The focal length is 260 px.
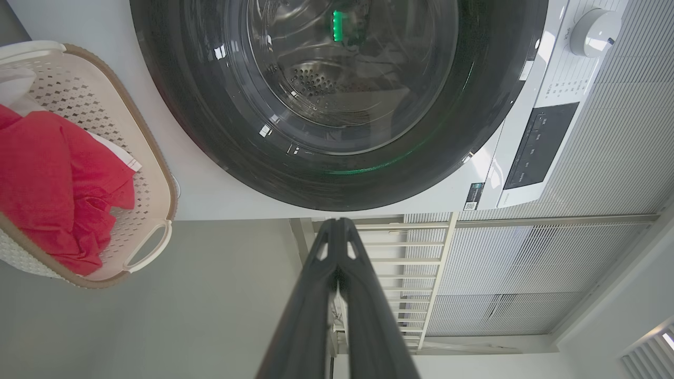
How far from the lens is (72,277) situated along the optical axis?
321 mm

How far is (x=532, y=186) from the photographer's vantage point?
16.69 inches

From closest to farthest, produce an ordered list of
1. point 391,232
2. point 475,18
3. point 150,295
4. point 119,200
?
point 475,18, point 119,200, point 150,295, point 391,232

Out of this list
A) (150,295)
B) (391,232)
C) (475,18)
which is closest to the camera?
(475,18)

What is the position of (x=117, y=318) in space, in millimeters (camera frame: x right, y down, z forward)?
(-459, 241, 512)

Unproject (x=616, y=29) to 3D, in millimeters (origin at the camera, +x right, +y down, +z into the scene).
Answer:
(374, -234, 316)

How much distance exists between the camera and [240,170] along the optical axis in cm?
41.8

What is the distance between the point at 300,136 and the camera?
443mm

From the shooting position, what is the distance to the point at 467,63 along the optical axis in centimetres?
32.6

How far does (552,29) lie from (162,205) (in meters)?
0.660

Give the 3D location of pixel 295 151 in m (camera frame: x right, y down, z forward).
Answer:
(-0.074, -0.088, 0.449)

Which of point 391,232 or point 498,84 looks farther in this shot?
point 391,232

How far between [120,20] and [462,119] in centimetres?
50.6

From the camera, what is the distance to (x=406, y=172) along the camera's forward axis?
1.383 feet

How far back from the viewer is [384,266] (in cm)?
189.0

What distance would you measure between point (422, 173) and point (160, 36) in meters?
0.412

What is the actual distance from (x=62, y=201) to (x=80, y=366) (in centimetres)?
33.3

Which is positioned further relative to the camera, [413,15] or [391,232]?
[391,232]

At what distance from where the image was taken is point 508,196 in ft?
1.415

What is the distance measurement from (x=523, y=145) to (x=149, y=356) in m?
0.899

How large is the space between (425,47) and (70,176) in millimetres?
516

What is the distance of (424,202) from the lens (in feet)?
1.514

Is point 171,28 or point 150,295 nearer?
point 171,28
